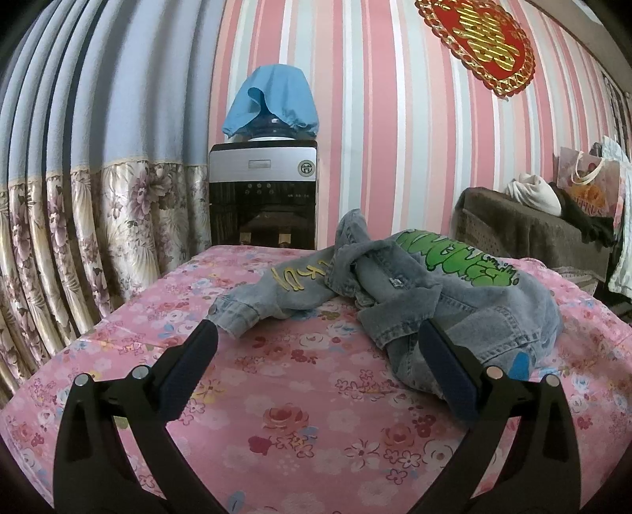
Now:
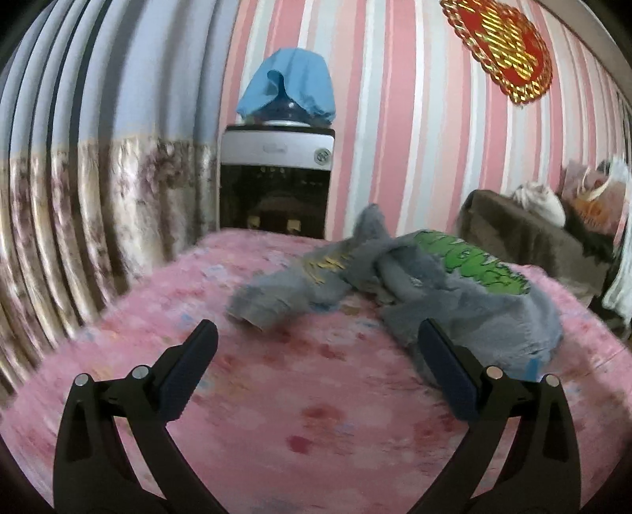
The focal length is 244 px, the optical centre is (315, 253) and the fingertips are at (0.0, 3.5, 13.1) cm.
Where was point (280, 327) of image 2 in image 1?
[255, 334]
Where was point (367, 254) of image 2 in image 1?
[345, 258]
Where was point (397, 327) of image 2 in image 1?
[374, 329]
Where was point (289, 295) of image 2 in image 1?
[259, 301]
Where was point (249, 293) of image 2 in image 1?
[225, 303]
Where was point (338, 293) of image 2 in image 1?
[316, 299]
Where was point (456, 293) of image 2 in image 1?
[435, 290]
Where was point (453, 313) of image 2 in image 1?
[433, 310]
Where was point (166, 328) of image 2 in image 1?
[151, 337]
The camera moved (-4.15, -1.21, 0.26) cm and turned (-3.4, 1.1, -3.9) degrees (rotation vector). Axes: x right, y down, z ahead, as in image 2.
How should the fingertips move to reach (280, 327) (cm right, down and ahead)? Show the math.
Same point in image 1: (255, 334)
Lens distortion: small
Without the rotation = (255, 334) rotated by (3.4, -1.1, 3.9) degrees = (246, 314)
Disparity in x = 246 - 280 = -34 px
Pixels from centre = 246 - 315 = -69 px
Depth = (focal length * move right - pixels from centre * move ahead) / disparity = (244 * (-4.15) - (-69) * 0.26) / (-34) = (-1012.6 - (-17.94)) / (-34) = -994.66 / (-34) = 29.3 cm
Right of the camera: about -4.4 cm
Down from the camera: about 9.2 cm
Offset = (right, down, depth) - fingertips = (-4.4, 9.2, 29.3) - (0.0, 3.5, 13.1) = (-4.4, 5.7, 16.2) cm
Between the fingers? no
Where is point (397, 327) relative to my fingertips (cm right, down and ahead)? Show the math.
Same point in image 1: (374, 329)
Lens distortion: too large to triangulate
Depth: about 27.4 cm
Right of the camera: about 9.9 cm
Down from the camera: about 8.9 cm
Offset = (right, down, depth) - fingertips = (9.9, 8.9, 27.4) - (0.0, 3.5, 13.1) = (9.9, 5.4, 14.3) cm
Between the fingers? no
